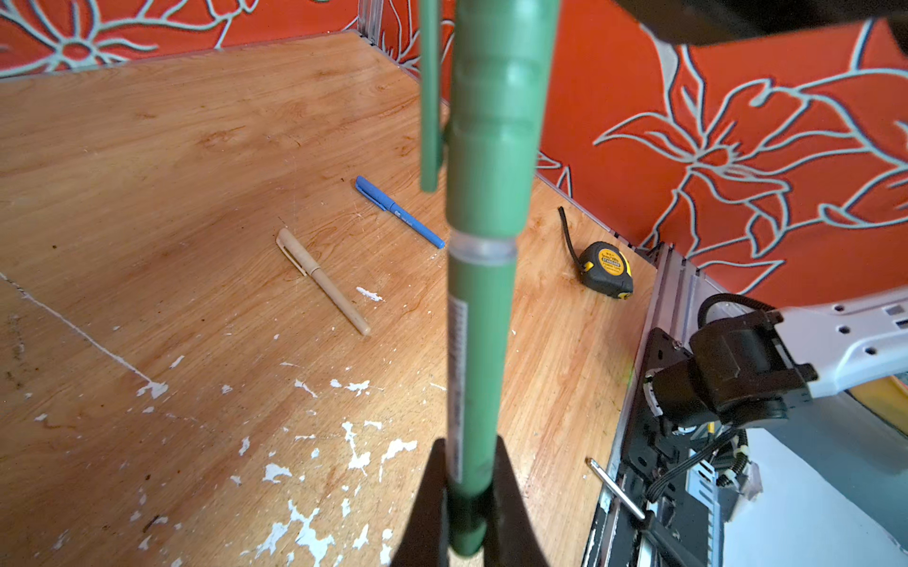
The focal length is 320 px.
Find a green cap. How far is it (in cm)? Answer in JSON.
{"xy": [495, 123], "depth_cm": 4.2}
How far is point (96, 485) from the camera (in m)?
0.203
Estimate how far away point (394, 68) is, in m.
0.606
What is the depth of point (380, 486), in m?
0.252
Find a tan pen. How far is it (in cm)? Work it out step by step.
Pixel: (322, 282)
Opposite edges: (278, 233), (369, 333)
Size in pixels = √((369 - 278)² + (333 - 233)²) = 135 px
True size ≈ 13.7 cm
Distance = focal length × true size / size in pixels = 320 × 13.7 / 135 = 32.5 cm
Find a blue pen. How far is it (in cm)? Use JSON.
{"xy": [397, 213], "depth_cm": 40.0}
